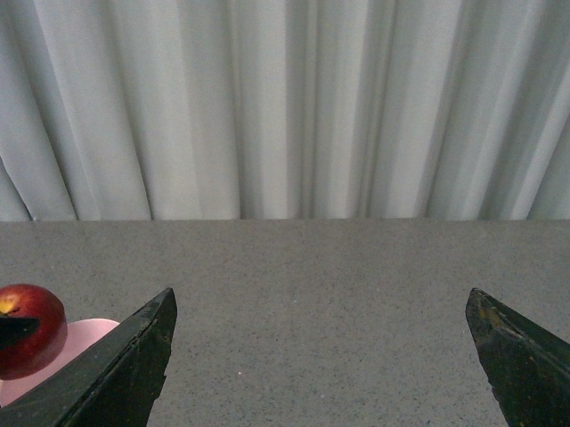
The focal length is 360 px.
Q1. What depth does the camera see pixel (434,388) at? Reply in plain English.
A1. Measured from the camera, pixel (434,388) is 38.8 centimetres away.

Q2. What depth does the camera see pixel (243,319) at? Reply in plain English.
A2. Measured from the camera, pixel (243,319) is 47.1 centimetres away.

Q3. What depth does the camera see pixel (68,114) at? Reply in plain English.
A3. Measured from the camera, pixel (68,114) is 55.8 centimetres away.

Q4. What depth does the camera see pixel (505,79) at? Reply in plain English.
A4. Measured from the camera, pixel (505,79) is 58.0 centimetres away.

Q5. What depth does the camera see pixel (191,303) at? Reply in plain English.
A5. Measured from the camera, pixel (191,303) is 49.8 centimetres away.

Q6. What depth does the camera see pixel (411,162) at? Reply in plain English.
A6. Measured from the camera, pixel (411,162) is 66.7 centimetres away.

